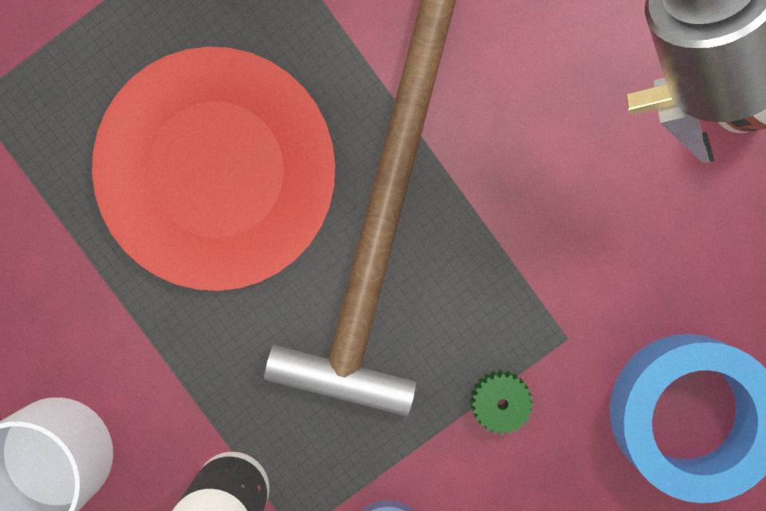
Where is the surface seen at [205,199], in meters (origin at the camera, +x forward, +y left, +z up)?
(0.798, 0.133, 0.042)

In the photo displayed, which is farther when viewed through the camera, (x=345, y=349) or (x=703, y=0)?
(x=345, y=349)

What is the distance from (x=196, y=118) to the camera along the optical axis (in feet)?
2.610

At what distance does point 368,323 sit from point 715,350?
0.250m

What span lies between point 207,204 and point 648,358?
344 mm

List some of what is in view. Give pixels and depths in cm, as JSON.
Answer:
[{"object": "hammer", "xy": [376, 240], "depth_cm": 77.9}, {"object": "gear", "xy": [503, 412], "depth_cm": 79.0}]

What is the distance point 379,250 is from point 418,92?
0.118m

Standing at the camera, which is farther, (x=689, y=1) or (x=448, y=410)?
(x=448, y=410)

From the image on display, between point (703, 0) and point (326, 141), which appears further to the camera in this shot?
point (326, 141)

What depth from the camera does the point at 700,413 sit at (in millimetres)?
811

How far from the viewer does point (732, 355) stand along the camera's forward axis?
2.496ft

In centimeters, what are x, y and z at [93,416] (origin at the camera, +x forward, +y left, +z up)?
(80.3, 21.7, -12.1)

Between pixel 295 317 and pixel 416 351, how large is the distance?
0.095 metres

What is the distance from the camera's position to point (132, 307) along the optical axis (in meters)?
0.807

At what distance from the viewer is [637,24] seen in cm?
79.7

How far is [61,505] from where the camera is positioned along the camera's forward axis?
0.808 meters

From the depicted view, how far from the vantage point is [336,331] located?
0.791 metres

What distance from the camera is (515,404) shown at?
2.590 ft
